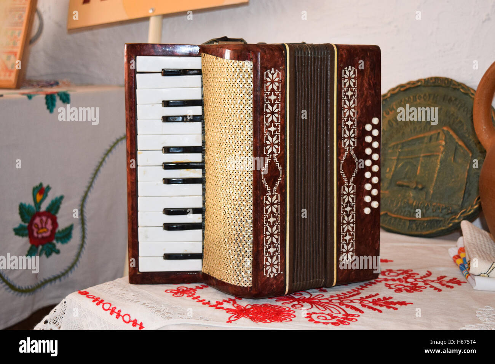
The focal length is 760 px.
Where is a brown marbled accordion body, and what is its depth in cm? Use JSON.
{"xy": [295, 164], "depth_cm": 82.7}
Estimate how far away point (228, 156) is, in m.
0.823
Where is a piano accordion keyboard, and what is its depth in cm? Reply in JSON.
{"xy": [170, 163], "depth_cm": 86.7}
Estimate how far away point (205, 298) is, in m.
0.835
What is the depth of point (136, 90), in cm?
85.9
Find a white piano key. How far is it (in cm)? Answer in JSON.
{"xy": [167, 127], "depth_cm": 86.3}
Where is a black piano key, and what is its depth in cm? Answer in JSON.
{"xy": [181, 103], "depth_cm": 85.9}
